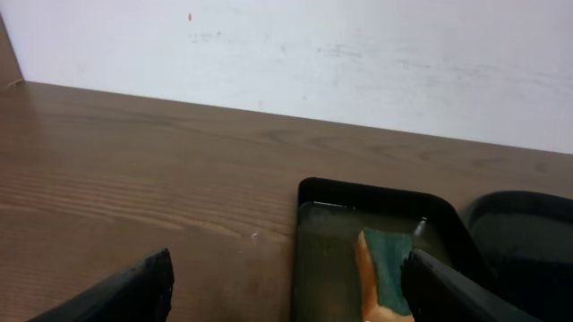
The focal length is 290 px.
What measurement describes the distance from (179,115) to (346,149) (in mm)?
317

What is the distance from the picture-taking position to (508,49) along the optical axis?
51.8 centimetres

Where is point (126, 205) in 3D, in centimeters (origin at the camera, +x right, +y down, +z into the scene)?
(-18.6, 5.0, 33.1)

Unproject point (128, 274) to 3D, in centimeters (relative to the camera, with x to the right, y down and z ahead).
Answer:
(-4.1, 2.9, 7.3)

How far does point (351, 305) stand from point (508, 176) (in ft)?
1.40

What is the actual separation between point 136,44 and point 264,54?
0.24m

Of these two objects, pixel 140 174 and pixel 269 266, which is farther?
pixel 140 174

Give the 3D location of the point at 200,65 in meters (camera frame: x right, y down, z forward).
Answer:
(-0.172, -0.186, 0.561)

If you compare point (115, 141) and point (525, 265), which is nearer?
point (525, 265)

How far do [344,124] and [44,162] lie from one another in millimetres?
501

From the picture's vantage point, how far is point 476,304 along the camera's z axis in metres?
0.06

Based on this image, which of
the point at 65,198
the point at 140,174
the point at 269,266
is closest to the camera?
the point at 269,266

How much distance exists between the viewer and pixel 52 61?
0.57 meters

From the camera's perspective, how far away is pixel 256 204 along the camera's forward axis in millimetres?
361

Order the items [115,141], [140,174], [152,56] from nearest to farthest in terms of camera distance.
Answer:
[140,174] < [115,141] < [152,56]

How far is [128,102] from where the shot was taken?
0.57 meters

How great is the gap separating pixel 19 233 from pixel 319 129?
457 millimetres

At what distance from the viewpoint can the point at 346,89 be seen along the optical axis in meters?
0.57

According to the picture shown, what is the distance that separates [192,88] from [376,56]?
1.187ft

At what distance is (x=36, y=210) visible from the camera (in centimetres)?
30.8

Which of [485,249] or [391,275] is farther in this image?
[485,249]

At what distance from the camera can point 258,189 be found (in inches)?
15.27

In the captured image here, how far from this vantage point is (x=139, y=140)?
45.4cm
